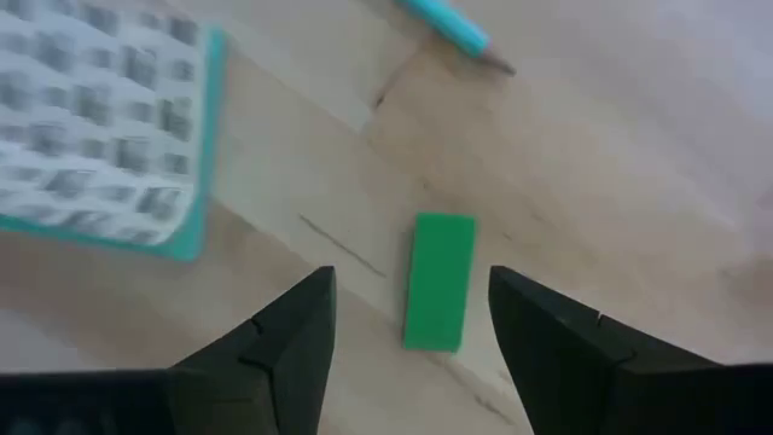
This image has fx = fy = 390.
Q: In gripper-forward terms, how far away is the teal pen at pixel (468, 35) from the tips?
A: 0.035 metres
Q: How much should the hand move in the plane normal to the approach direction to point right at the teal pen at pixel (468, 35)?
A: right: 0.014 metres; up: 0.065 metres
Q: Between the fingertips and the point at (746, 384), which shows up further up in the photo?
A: the fingertips
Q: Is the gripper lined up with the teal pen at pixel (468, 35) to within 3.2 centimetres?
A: no
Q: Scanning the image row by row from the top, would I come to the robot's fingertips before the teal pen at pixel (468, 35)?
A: no
